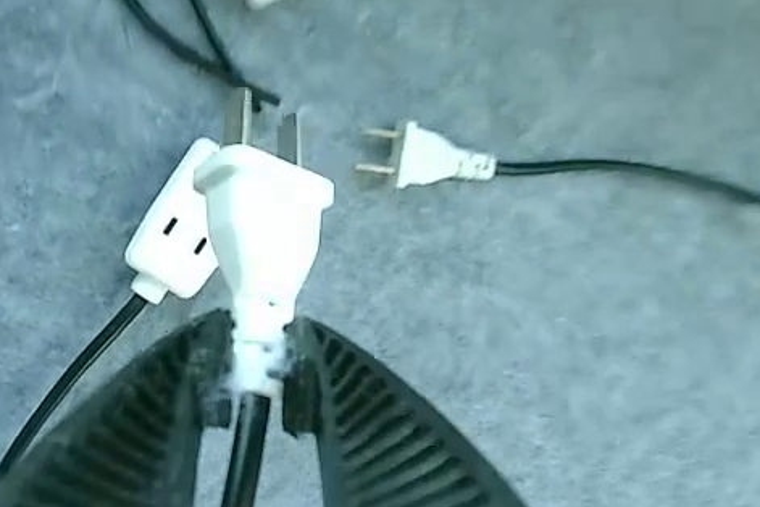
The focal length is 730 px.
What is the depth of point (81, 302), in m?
0.253
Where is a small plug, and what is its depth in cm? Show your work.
Pixel: (423, 155)
Endpoints: (422, 128), (427, 183)
Apparent size = √((427 − 422)² + (183 − 128)²) = 55 px
Actual size ≈ 1.9 cm
Depth = focal length × actual size / apparent size = 730 × 1.9 / 55 = 25.2 cm
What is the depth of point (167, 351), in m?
0.117
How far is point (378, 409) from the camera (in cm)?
10.6
